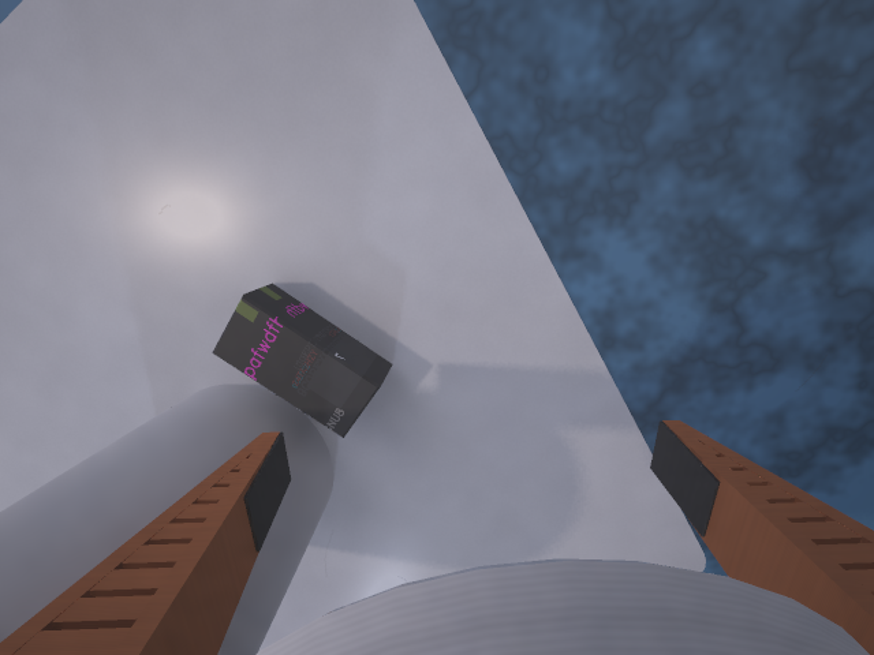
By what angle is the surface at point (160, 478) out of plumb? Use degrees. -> 1
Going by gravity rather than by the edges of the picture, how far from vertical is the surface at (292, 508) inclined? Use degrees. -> 2
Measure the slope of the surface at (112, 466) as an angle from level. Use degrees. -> 89
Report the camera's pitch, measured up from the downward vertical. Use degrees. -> 18
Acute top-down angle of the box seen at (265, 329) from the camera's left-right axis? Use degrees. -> 35
